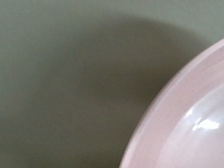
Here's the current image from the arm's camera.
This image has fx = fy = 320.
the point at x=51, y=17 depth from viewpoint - 0.26m
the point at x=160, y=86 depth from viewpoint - 0.28m
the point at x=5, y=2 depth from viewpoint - 0.26m
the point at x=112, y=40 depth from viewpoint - 0.27m
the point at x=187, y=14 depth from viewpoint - 0.27m
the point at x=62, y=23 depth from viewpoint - 0.26m
